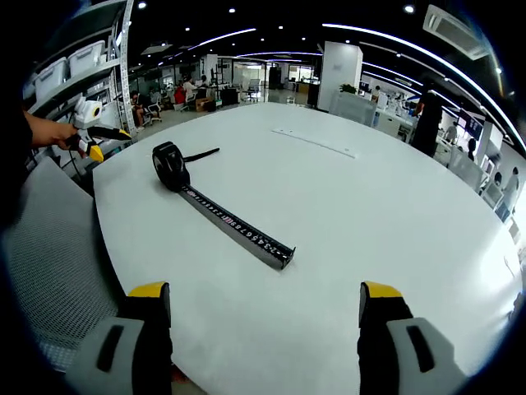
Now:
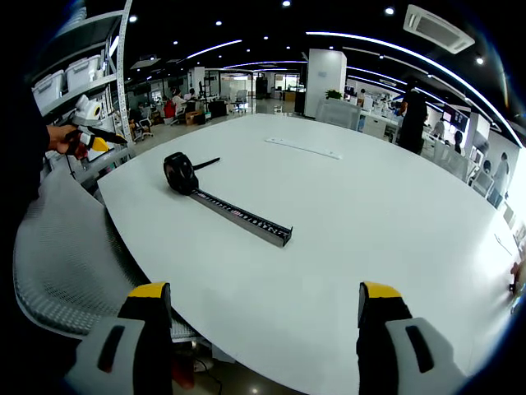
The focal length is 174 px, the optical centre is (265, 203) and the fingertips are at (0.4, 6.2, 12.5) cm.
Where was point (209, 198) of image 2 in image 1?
[200, 198]
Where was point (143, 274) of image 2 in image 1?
[117, 281]
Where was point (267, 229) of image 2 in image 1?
[262, 245]
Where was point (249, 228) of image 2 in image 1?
[240, 241]
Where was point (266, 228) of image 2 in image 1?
[261, 244]
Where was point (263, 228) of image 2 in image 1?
[257, 244]
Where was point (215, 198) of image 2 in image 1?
[206, 199]
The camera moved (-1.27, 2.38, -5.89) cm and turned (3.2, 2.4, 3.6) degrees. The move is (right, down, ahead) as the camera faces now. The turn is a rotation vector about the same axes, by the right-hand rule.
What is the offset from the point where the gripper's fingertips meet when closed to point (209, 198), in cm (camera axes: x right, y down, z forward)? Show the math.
In image 1: (200, 198)
Lens distortion: too large to triangulate
Depth ≈ 33.2 cm
Right of the camera ≈ -11.0 cm
Down from the camera ≈ -1.0 cm
Offset = (right, down, depth) − fingertips = (-11.0, -1.0, 33.2) − (0.4, 6.2, 12.5) = (-11.4, -7.2, 20.7) cm
Between the fingers? no
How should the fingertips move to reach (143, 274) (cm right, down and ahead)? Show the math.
In image 1: (117, 281)
Lens distortion: too large to triangulate
Depth ≈ 20.1 cm
Right of the camera ≈ -18.6 cm
Down from the camera ≈ 10.8 cm
Offset = (right, down, depth) − fingertips = (-18.6, 10.8, 20.1) − (0.4, 6.2, 12.5) = (-19.0, 4.6, 7.6) cm
Between the fingers? no
